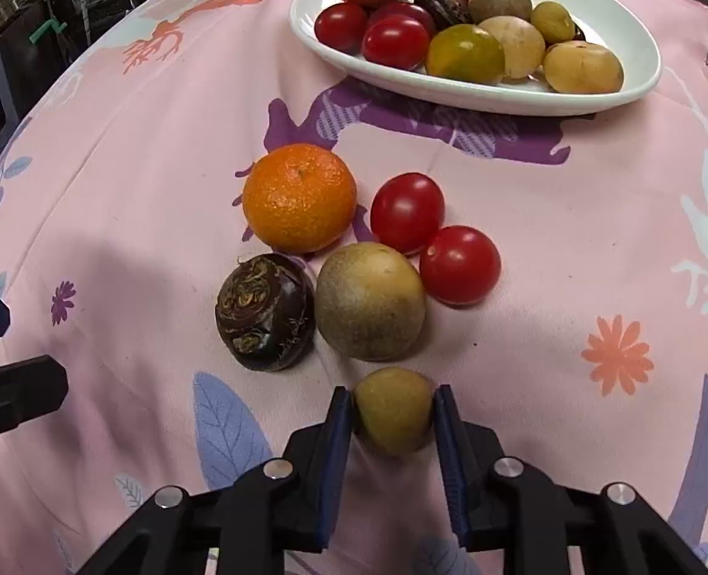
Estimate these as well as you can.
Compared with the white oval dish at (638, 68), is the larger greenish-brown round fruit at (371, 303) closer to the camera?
yes
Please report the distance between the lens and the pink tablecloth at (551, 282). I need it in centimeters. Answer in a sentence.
The range from the camera to the pink tablecloth at (551, 282) is 13.9 centimeters.
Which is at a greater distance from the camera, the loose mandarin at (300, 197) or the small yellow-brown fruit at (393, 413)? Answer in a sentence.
Between the small yellow-brown fruit at (393, 413) and the loose mandarin at (300, 197), the one that lies farther from the camera is the loose mandarin.
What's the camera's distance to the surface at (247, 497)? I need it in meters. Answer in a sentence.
Relative to the camera, the surface at (247, 497) sits at a depth of 0.070 meters.
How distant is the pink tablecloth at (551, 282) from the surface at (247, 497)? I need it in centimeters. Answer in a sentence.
The straight-line distance between the surface at (247, 497) and the pink tablecloth at (551, 282) is 13.4 centimeters.
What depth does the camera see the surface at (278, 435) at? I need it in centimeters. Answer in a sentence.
The range from the camera to the surface at (278, 435) is 13.3 centimeters.
